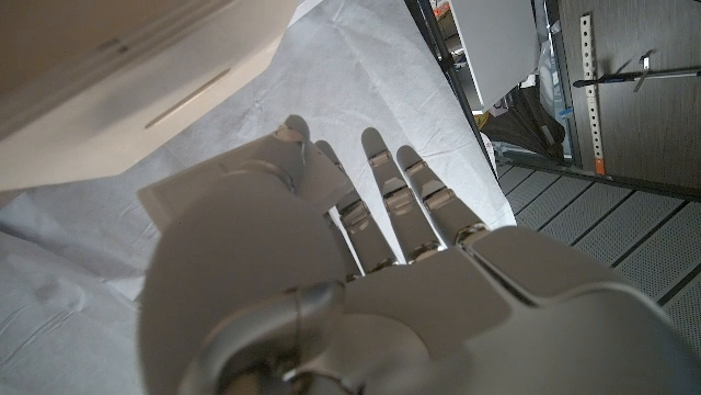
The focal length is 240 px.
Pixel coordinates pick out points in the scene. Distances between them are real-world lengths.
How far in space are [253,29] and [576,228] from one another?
2014mm

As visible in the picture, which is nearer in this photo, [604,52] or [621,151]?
[604,52]

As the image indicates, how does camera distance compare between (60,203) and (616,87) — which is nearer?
(60,203)

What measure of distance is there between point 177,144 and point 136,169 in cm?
9.8

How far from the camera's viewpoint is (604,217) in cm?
146.2

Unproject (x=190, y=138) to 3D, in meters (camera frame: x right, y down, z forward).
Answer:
(-0.290, -0.113, 0.449)

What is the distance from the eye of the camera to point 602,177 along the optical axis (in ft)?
5.243

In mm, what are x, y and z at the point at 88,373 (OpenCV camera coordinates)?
(-558, 332, 524)

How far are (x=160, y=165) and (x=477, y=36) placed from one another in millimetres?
1524

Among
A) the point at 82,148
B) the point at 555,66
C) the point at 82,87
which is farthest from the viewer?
the point at 555,66

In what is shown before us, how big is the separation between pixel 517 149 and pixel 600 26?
1014 mm

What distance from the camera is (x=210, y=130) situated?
1.491 ft

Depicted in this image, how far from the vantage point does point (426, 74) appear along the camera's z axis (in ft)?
1.784

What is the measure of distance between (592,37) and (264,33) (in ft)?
5.856

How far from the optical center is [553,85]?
4.879 ft

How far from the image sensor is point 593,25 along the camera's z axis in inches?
46.41

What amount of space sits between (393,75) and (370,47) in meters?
0.070

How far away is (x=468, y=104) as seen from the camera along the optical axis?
613 millimetres

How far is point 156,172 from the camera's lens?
471 millimetres

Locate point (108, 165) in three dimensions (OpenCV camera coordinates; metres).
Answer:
(-0.150, -0.023, 0.153)

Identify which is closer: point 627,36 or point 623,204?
point 627,36

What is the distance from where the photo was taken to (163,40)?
0.085 m

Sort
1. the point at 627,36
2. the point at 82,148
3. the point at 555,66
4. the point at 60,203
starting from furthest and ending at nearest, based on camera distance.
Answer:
the point at 555,66
the point at 627,36
the point at 60,203
the point at 82,148
